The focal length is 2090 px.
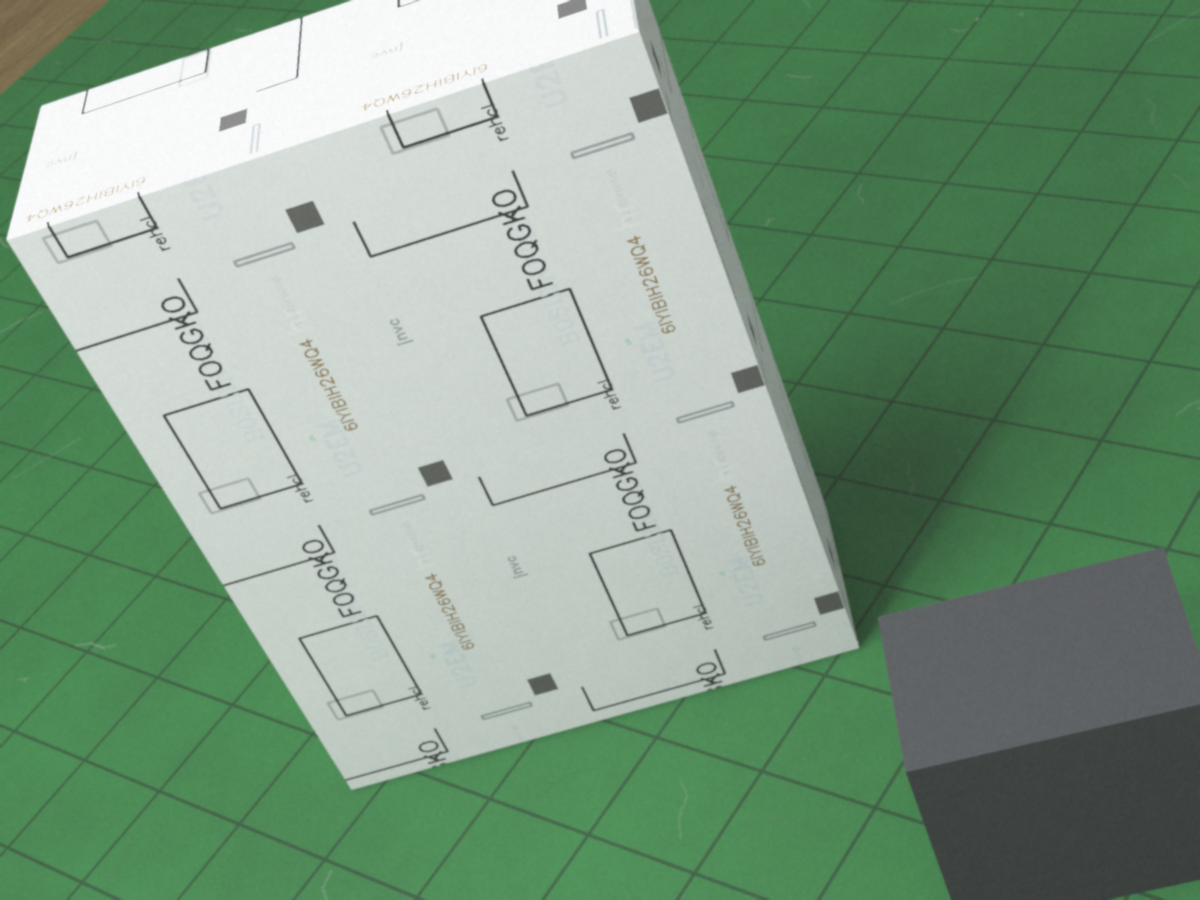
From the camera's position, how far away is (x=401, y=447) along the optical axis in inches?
21.03

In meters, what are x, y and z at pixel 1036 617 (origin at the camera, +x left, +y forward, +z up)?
(-0.104, 0.497, -0.040)

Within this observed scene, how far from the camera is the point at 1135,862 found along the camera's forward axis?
499 millimetres

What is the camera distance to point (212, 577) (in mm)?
711

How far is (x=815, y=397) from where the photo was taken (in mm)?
680

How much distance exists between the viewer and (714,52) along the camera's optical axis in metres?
0.859

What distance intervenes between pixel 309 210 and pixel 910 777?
19.0cm

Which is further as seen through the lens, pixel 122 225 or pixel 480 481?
pixel 480 481

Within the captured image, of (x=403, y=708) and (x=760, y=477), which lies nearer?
(x=760, y=477)

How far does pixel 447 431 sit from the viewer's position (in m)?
0.532

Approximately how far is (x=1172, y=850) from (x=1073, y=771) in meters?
0.040

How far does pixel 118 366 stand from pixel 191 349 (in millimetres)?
19

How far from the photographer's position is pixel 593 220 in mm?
494

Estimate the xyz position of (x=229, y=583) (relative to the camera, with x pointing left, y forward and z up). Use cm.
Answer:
(9.9, 56.0, -3.6)

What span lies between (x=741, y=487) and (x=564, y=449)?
0.049 m

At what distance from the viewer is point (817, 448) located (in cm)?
66.1

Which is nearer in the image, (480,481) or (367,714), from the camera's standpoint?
(480,481)

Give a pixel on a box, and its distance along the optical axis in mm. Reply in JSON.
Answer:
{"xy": [443, 367], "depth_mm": 519}
